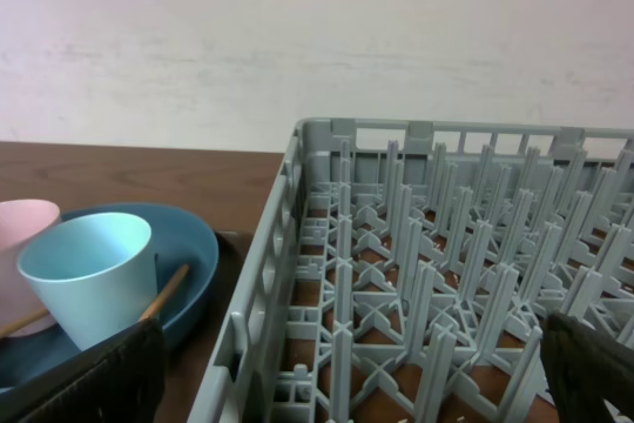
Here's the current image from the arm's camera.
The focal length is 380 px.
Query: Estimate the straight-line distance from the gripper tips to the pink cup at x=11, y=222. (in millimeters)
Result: around 327 mm
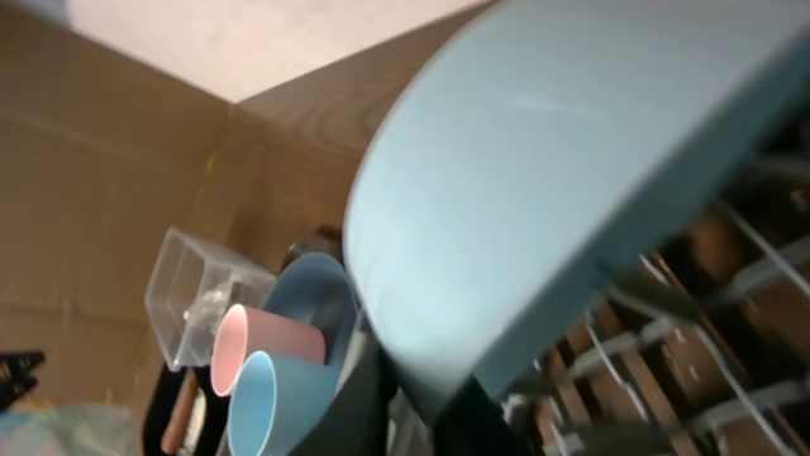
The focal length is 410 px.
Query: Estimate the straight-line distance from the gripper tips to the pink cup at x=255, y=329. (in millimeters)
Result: around 279 mm
